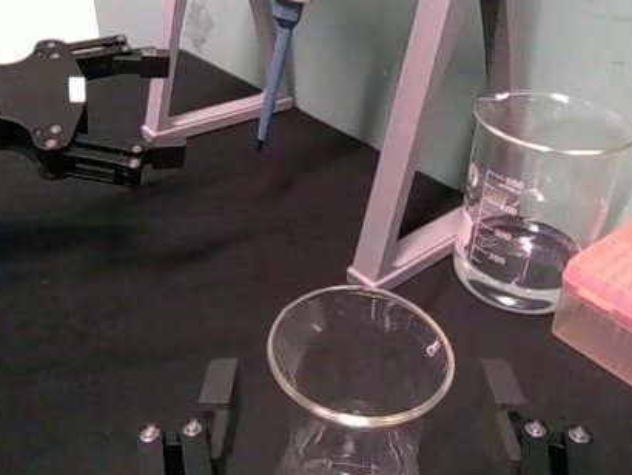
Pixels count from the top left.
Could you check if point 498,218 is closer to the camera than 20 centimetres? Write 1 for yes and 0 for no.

0

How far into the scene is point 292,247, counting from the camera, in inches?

17.0 inches

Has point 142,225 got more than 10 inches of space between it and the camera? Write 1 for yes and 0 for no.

1

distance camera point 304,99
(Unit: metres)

0.635 metres

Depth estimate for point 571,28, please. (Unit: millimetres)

383 millimetres

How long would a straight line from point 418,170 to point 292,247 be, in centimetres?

16.5 centimetres

